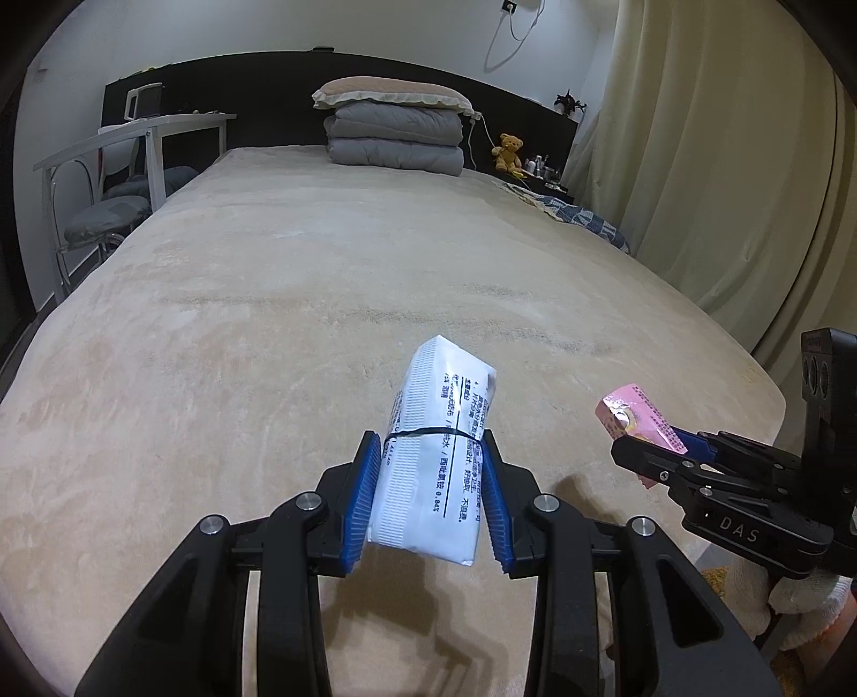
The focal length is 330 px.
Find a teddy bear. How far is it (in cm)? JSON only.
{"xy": [509, 150], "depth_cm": 173.4}
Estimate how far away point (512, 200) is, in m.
1.236
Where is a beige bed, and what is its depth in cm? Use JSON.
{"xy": [267, 299], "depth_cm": 30.0}
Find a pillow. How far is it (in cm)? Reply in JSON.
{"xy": [393, 128], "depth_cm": 113.9}
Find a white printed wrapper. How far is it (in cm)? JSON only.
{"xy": [437, 456], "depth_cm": 10.3}
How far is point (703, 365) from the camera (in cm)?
46.2
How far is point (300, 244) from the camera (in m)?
0.422
